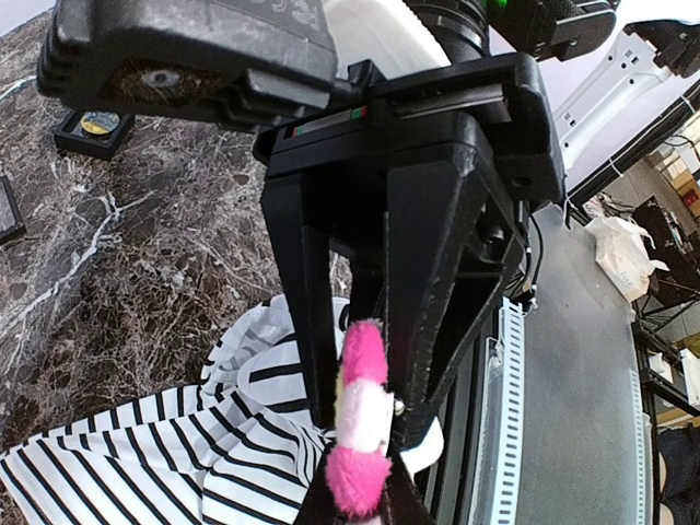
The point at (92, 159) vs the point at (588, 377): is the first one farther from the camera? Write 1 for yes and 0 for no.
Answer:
0
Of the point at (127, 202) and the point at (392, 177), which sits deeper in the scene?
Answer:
The point at (127, 202)
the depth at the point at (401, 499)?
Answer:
0.065m
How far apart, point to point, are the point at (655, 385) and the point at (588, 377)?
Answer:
0.297m
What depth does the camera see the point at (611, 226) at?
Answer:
0.676m
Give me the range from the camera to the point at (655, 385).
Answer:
0.563m
